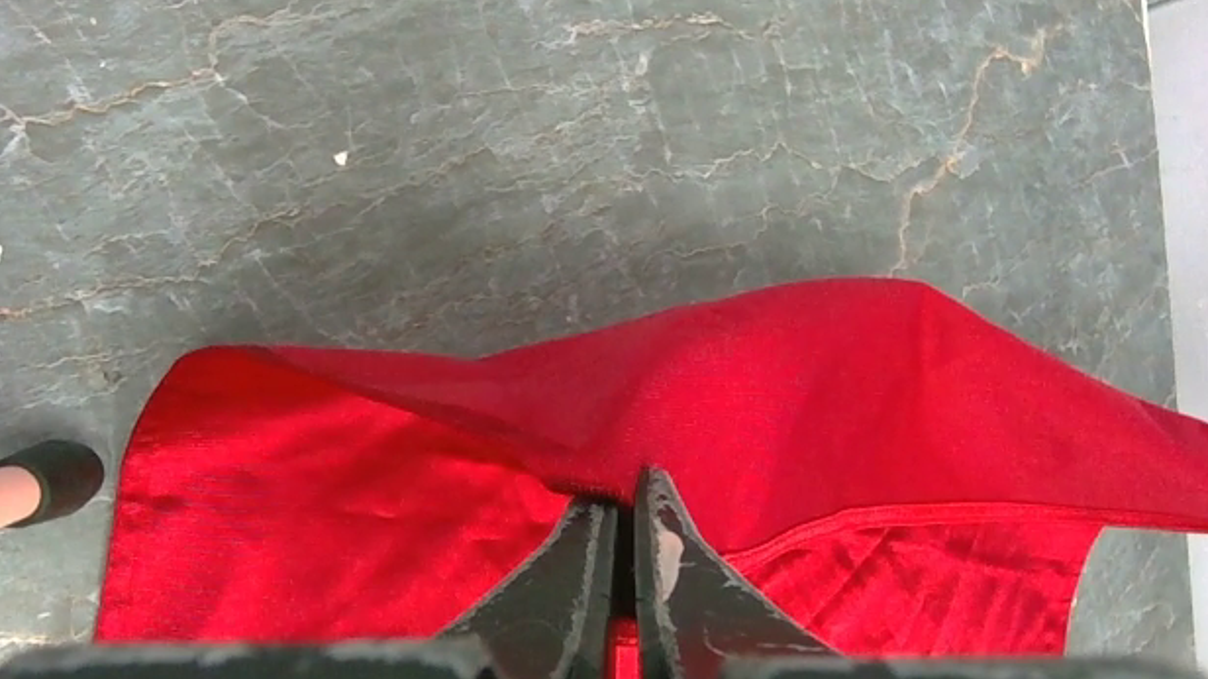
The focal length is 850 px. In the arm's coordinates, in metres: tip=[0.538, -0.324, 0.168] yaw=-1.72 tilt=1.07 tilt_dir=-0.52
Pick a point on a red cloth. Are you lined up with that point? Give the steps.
Red cloth: at (436, 468)
Going straight down, the gripper lands at: (384, 473)
Offset right in the picture ~ 0.016 m
Offset up in the picture ~ 0.001 m
Picture right, in the arm's axes = (cos(yaw), sin(yaw)) = (cos(-1.72), sin(-1.72)) = (-0.149, -0.989)
Picture up, in the arm's axes = (-sin(yaw), cos(yaw)) = (0.989, -0.149)
Move = offset right * picture right + offset up * picture up = 0.016 * (-0.149, -0.989) + 0.001 * (0.989, -0.149) = (-0.001, -0.016) m
New position = tip + move = (0.538, -0.324) + (-0.001, -0.016) = (0.537, -0.340) m
Length of the move = sqrt((-0.001)**2 + (-0.016)**2) = 0.016 m
Lined up (within 0.02 m)? 0.016 < 0.02, so yes
